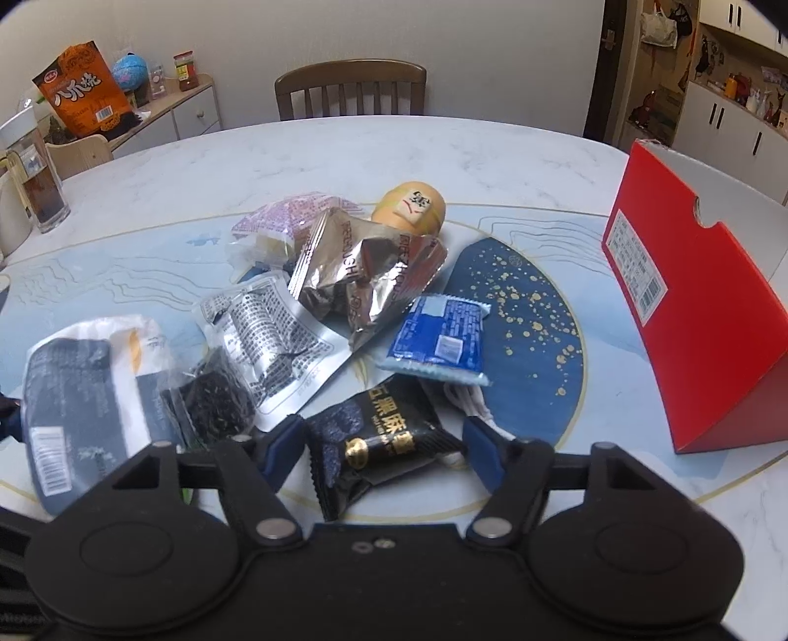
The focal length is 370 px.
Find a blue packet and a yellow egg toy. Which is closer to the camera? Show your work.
Blue packet: at (439, 340), depth ≈ 18.4 cm
Yellow egg toy: at (414, 207), depth ≈ 23.5 cm
Comparison: 18.4 < 23.5
Answer: blue packet
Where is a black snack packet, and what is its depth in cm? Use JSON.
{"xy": [375, 439], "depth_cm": 13.6}
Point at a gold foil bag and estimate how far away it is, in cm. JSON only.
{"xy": [365, 276], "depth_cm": 19.9}
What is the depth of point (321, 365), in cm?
20.1
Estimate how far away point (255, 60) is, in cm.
86.7
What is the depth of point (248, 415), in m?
0.174
